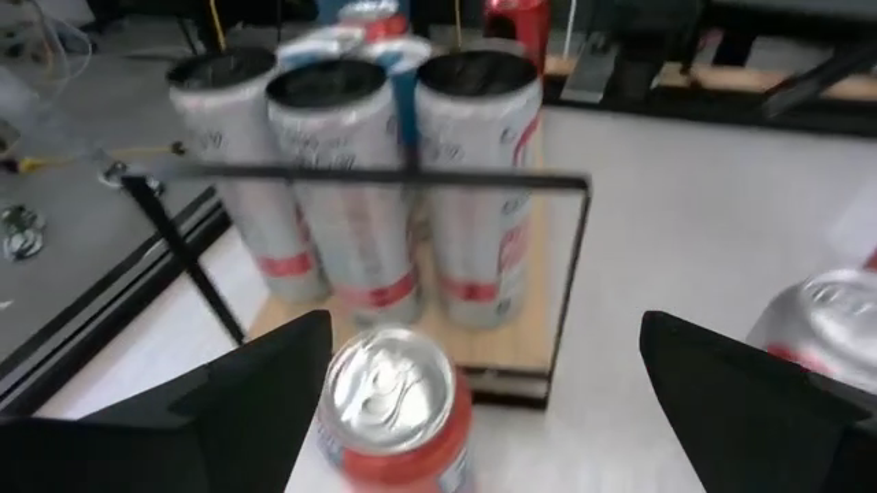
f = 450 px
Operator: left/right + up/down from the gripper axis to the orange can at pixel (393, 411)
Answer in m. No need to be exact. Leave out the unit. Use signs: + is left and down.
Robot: [0.03, 0.06]
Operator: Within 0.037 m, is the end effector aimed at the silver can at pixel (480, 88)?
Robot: No.
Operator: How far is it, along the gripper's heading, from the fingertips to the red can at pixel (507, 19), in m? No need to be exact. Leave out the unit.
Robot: 0.38
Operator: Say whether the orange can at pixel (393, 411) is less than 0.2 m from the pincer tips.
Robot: Yes.
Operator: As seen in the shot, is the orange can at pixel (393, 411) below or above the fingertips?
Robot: Below.
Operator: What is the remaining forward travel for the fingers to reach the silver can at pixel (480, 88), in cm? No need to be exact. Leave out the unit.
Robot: 10
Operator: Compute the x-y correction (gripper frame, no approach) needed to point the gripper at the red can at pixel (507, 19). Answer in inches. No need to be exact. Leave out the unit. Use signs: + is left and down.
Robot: [-2, -5]
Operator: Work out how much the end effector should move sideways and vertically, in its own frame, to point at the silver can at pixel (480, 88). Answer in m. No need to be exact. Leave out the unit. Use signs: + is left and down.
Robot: [-0.01, -0.06]
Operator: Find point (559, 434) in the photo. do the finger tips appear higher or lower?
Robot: Higher.
